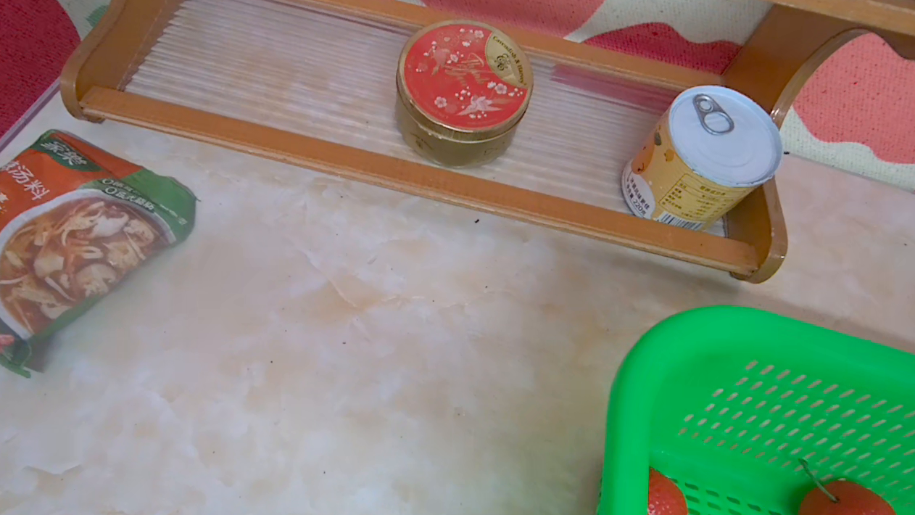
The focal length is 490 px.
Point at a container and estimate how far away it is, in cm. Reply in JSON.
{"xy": [462, 67], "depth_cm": 35.0}
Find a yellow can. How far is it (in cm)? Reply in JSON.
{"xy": [713, 152], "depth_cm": 31.0}
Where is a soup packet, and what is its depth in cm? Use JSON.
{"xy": [70, 215], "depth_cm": 29.5}
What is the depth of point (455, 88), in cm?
34.3
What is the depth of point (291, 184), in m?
0.348
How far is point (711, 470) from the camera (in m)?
0.270
